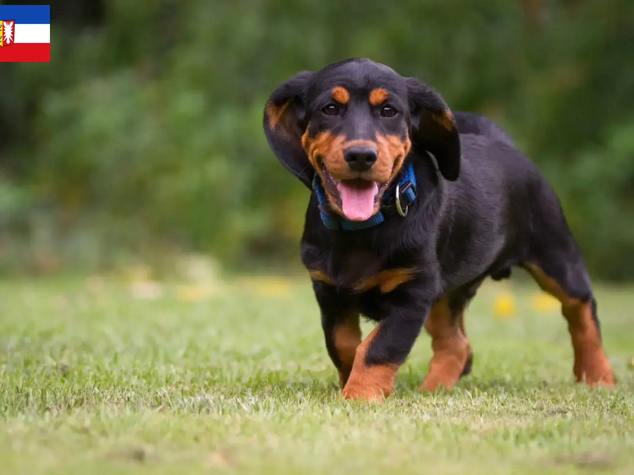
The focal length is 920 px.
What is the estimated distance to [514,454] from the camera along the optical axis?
106 inches

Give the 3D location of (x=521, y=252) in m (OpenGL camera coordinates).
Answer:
(1.09, -0.08, -4.89)

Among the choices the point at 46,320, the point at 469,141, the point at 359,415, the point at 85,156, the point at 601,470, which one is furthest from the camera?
the point at 85,156

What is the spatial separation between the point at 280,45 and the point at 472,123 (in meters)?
9.78

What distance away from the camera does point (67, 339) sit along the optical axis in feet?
18.5

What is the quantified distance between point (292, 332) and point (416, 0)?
370 inches

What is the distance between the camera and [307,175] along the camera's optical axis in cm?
407

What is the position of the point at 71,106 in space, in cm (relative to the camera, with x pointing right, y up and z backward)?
(-378, 202, -1408)

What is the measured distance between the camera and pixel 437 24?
1467 cm

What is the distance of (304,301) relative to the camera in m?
9.19

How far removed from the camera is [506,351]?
6.15 m

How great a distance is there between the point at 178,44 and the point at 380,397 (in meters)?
12.2

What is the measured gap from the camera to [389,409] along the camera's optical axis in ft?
11.1

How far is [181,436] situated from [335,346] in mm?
1418

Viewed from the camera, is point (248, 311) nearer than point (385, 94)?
No

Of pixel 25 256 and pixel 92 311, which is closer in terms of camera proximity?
pixel 92 311

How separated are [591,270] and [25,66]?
31.3 feet

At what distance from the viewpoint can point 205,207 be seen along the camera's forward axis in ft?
42.9

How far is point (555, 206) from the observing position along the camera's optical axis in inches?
196

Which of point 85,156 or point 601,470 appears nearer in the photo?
point 601,470

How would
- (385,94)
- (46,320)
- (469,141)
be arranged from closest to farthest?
(385,94) < (469,141) < (46,320)

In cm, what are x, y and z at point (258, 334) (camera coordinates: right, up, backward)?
(-41, -68, -646)

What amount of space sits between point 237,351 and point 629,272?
397 inches
